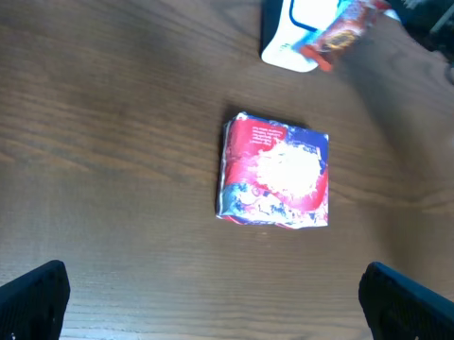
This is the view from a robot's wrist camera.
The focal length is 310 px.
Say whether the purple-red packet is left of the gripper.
no

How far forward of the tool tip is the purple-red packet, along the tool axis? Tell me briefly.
I'd say 24.2 cm.

